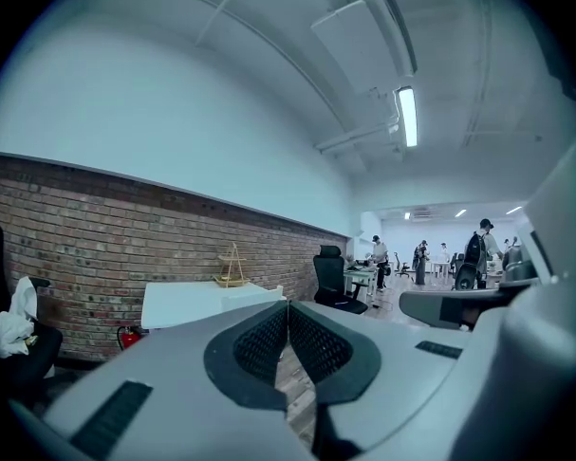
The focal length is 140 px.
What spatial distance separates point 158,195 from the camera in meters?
0.823

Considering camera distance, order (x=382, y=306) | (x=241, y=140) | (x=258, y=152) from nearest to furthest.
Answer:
(x=241, y=140)
(x=258, y=152)
(x=382, y=306)

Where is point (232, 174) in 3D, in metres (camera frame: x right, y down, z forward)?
(-0.476, -0.492, 1.151)

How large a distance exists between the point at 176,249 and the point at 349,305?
1831mm

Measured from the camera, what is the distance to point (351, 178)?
11.618 feet

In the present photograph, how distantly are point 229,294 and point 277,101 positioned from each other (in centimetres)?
232.5

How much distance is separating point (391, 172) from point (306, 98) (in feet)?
8.393

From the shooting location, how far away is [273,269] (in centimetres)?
165.0

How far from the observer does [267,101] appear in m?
1.430

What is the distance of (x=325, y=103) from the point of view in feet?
5.420

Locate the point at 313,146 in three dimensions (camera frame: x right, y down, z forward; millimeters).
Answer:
(431, -1404, 2180)

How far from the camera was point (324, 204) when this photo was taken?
233.1 centimetres

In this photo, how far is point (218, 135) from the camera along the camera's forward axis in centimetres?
103.1

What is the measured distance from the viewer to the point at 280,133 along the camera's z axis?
5.244ft

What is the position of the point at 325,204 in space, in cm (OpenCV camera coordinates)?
(65.0, -44.7, 239.3)

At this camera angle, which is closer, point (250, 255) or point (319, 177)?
point (250, 255)

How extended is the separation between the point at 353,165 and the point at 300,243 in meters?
2.472

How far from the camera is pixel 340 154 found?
2.757 m

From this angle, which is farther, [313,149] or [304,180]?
[313,149]

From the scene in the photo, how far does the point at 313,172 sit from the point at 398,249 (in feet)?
17.239

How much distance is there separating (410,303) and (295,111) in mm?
2586

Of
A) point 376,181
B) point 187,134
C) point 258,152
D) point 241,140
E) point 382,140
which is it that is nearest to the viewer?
point 187,134
